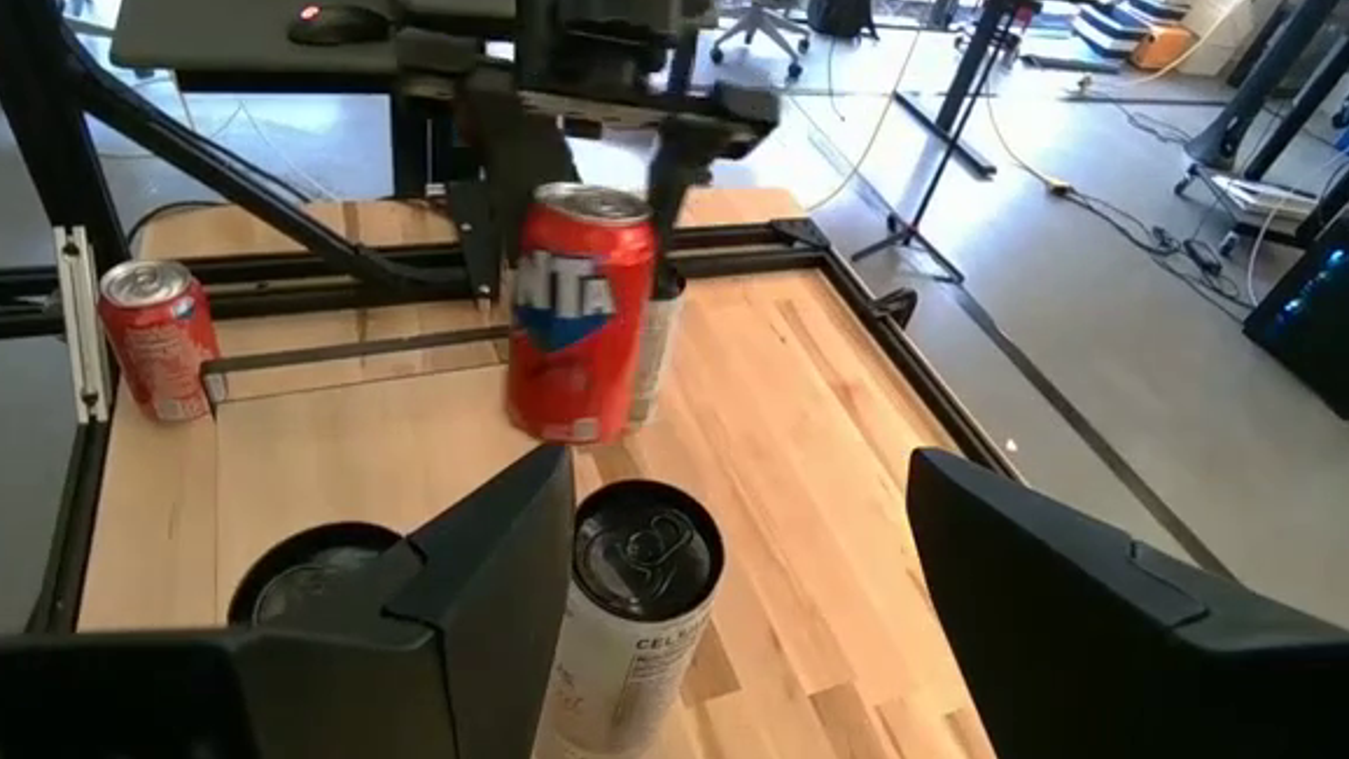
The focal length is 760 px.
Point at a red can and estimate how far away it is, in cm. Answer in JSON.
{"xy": [586, 265], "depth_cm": 33.4}
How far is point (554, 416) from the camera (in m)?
0.367
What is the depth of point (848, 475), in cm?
70.9
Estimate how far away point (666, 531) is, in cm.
26.2
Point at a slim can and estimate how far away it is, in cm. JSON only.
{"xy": [647, 542], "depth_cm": 25.7}
